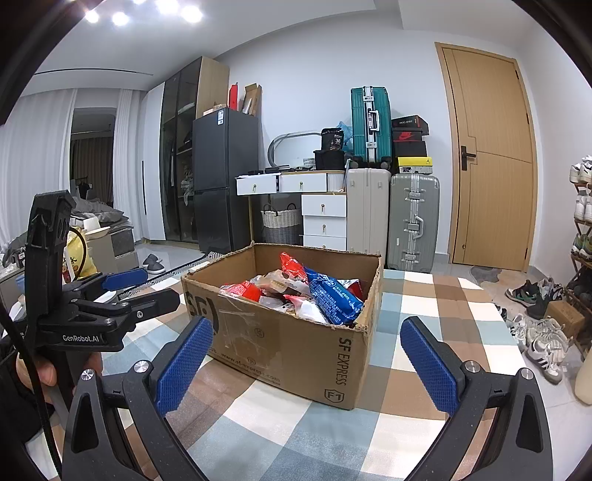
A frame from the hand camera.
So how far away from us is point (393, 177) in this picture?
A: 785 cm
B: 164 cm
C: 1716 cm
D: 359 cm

B

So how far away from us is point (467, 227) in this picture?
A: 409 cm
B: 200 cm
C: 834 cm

B

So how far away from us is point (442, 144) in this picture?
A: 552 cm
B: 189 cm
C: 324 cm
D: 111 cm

B

